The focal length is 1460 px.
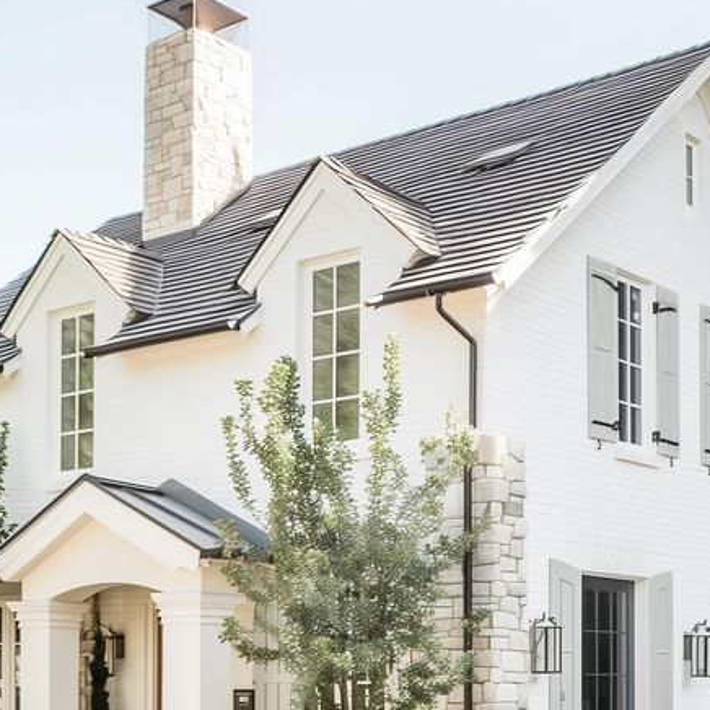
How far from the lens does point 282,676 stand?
12.3 m

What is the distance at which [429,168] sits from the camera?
14733 millimetres

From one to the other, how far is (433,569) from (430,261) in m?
2.99

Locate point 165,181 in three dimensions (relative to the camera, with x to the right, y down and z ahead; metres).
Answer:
(-2.18, -1.99, 16.99)

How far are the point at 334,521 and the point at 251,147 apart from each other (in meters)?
8.61

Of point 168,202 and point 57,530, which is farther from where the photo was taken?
point 168,202

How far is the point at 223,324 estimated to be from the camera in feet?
42.8

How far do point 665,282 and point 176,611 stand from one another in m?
5.62

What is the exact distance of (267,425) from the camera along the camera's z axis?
401 inches

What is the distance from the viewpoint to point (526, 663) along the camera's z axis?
448 inches

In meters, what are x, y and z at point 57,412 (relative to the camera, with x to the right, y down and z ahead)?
(-3.08, 0.60, 15.19)

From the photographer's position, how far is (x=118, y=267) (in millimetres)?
15043

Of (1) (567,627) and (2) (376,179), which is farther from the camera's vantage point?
(2) (376,179)

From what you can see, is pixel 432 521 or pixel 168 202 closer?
pixel 432 521

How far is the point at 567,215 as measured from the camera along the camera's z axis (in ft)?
40.0

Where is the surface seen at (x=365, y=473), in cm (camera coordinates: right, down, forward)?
(9, 97, 1202)

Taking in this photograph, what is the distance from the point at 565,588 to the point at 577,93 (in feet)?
18.5

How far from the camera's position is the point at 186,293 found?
1446cm

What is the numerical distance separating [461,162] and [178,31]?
444 centimetres

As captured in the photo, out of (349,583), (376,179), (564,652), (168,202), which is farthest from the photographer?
(168,202)

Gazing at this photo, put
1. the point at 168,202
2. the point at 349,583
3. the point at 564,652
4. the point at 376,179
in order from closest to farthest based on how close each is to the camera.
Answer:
the point at 349,583 < the point at 564,652 < the point at 376,179 < the point at 168,202

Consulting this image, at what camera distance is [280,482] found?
32.7ft

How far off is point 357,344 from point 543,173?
2.25 metres
